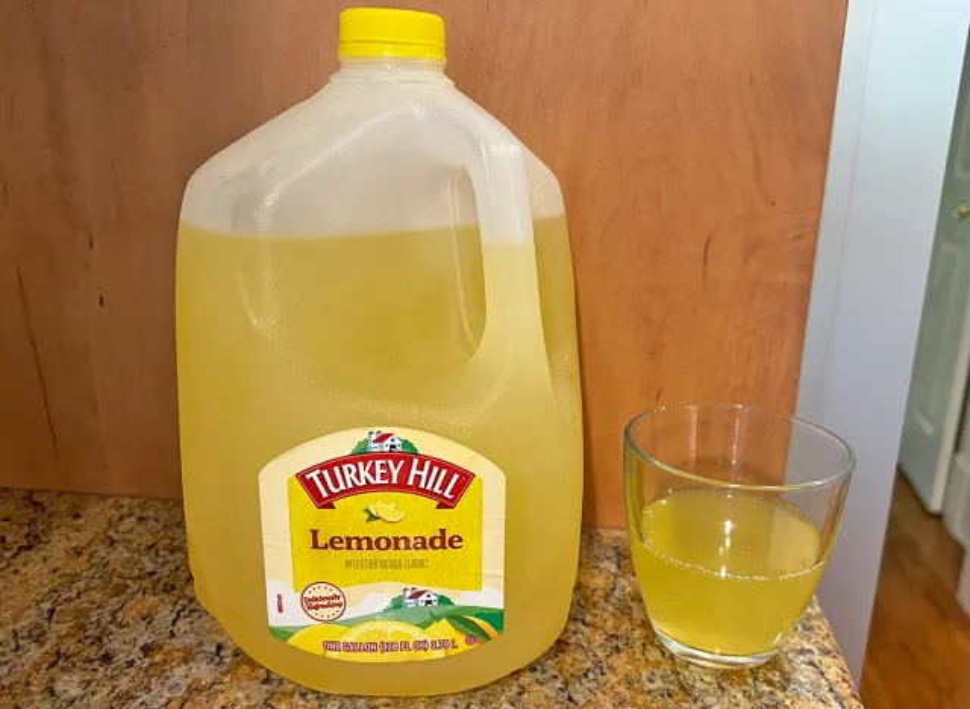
- the glass rim span (inches): 3.6
- sensor-to-glass rim distance (inches): 19.7
- object length the plastic gallon jug (inches): 10.1
- 3D distance between the plastic gallon jug near (378, 379) and the glass rim near (738, 485) (inches): 5.5
- width of the plastic gallon jug in scene (inches): 5.9
- max dimension of the yellow screw cap (inches): 1.5
- object width the product label (inches): 3.7
